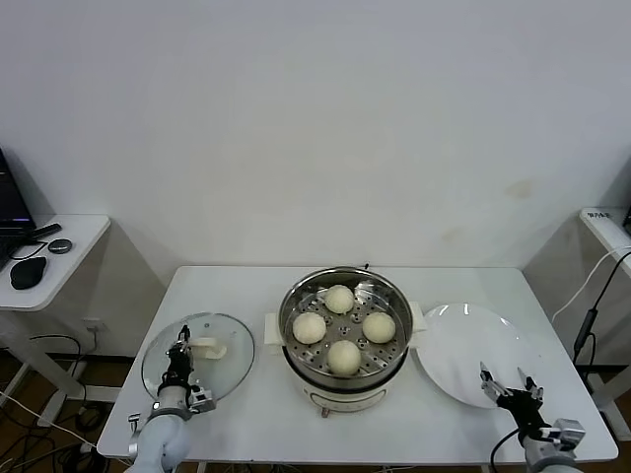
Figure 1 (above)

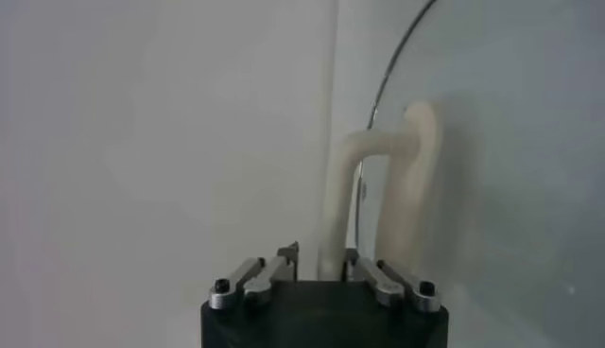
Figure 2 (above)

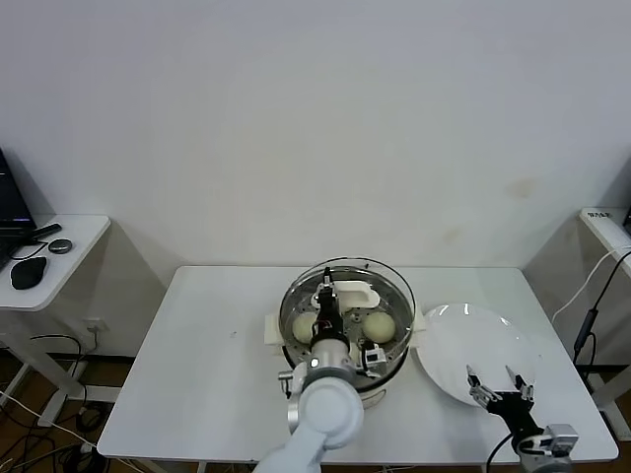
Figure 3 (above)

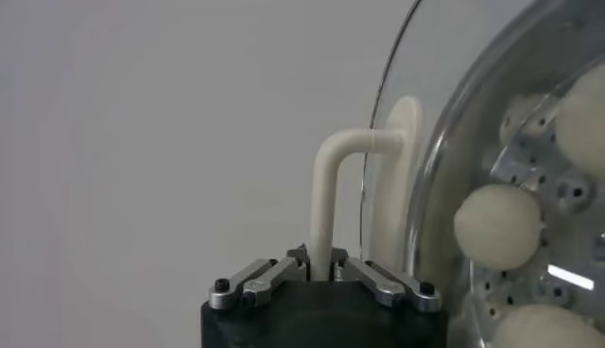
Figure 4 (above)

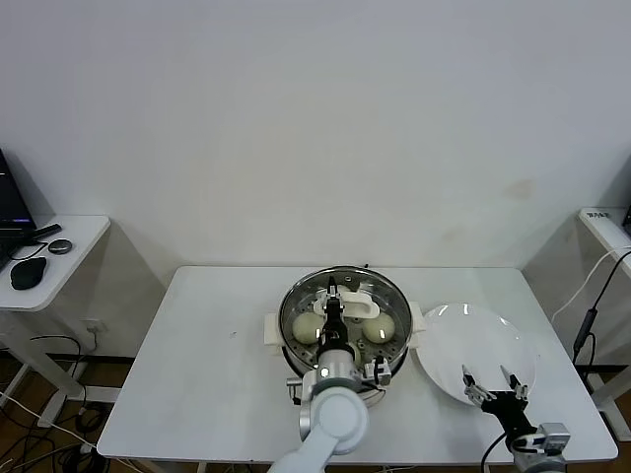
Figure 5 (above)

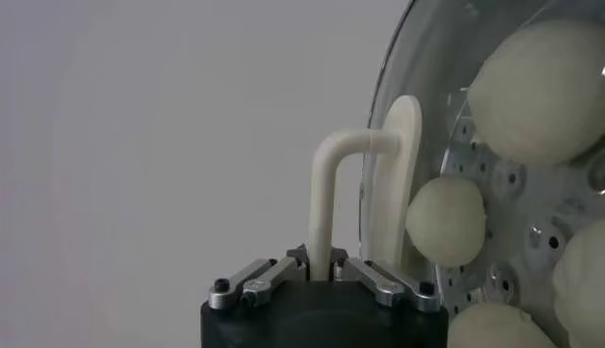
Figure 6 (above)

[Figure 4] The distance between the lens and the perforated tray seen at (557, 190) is 9 inches.
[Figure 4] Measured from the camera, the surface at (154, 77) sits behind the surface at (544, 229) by 10 inches.
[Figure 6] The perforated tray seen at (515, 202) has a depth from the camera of 8 inches.
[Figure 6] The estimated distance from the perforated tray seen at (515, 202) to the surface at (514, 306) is 3 inches.
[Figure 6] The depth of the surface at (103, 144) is 20 inches.
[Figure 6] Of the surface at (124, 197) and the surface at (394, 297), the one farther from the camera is the surface at (124, 197).
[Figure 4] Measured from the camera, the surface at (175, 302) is 22 inches away.
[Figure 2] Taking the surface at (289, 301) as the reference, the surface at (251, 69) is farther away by 13 inches.
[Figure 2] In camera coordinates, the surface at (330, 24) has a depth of 18 inches.
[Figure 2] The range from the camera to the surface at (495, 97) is 6 inches.
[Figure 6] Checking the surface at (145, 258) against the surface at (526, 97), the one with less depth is the surface at (526, 97).
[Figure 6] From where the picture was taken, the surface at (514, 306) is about 8 inches away.
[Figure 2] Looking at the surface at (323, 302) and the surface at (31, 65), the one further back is the surface at (31, 65).
